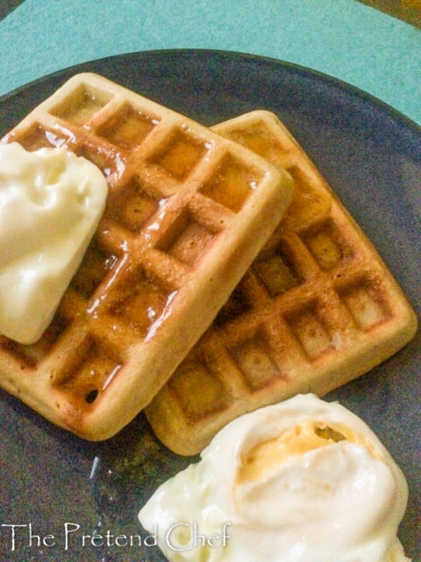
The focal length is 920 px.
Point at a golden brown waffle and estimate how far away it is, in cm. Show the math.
Pixel: (288, 309)
Edge pixels: (198, 451), (340, 204)
Apparent size = sqrt((340 - 198)^2 + (451 - 204)^2) = 285 px
Physical size ≈ 10.4 cm
Depth = focal length * physical size / apparent size = 920 * 10.4 / 285 = 33.6 cm
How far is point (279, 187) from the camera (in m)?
0.33
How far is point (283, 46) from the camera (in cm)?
44.2
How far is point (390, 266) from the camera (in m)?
0.35
